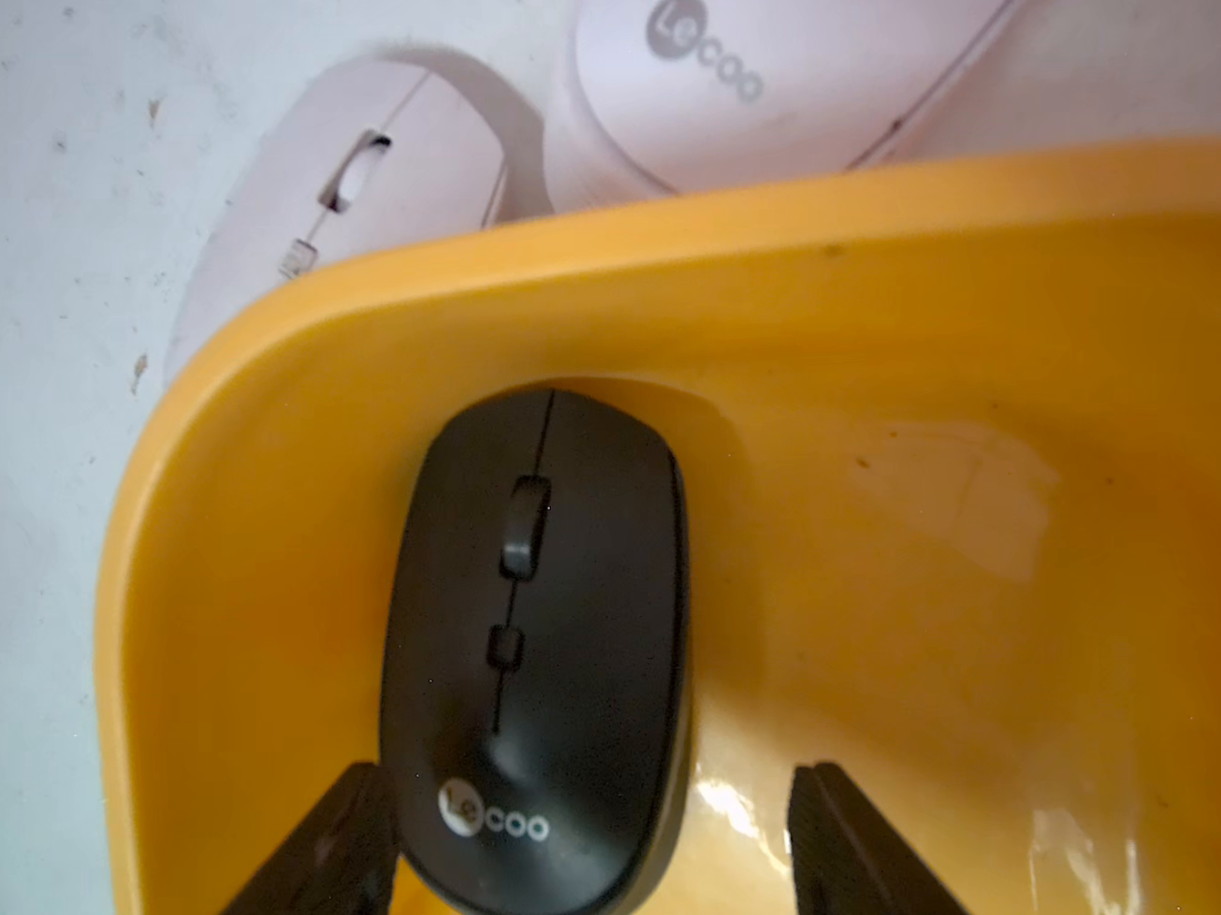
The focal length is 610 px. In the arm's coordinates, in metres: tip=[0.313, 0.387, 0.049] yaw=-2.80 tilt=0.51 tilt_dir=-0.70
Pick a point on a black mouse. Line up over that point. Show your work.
Black mouse: at (534, 646)
Where the gripper would land: (621, 774)
Error right in the picture: about -0.017 m
Error up in the picture: about 0.018 m
Picture right, in the arm's axes = (cos(yaw), sin(yaw)) = (cos(-2.80), sin(-2.80)) = (-0.942, -0.335)
Picture up, in the arm's axes = (-sin(yaw), cos(yaw)) = (0.335, -0.942)
Move = error right * picture right + error up * picture up = -0.017 * (-0.942, -0.335) + 0.018 * (0.335, -0.942) = (0.022, -0.011) m
Target = tip + move = (0.313, 0.387) + (0.022, -0.011) = (0.335, 0.376) m
Length of the move = sqrt(0.022^2 + (-0.011)^2) = 0.025 m
Lined up before the move (within 0.02 m)? 0.025 >= 0.02, so no
